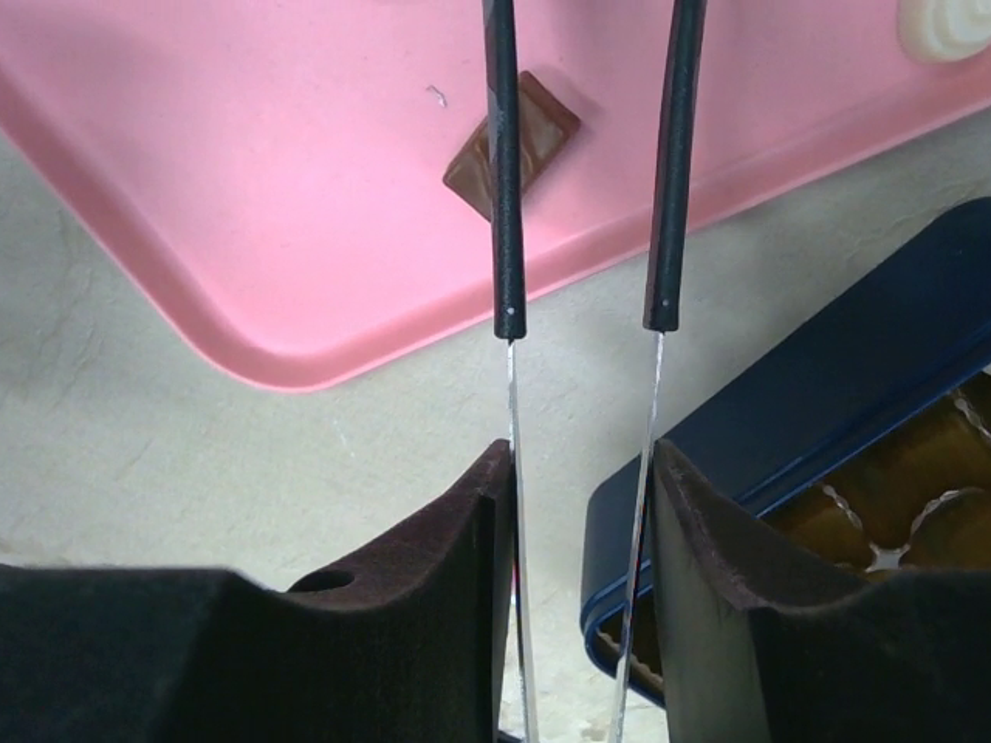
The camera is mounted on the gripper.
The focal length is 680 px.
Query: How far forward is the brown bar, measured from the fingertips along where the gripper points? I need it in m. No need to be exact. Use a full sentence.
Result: To be level with the brown bar, the gripper must still advance 0.07 m.
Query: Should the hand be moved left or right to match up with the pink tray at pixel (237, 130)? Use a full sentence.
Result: Aligning the TCP with the pink tray requires a shift to the left.
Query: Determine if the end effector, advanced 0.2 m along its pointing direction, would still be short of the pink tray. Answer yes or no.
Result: no
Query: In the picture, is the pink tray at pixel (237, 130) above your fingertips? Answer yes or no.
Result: Yes.
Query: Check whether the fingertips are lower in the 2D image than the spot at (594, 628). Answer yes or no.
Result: No.
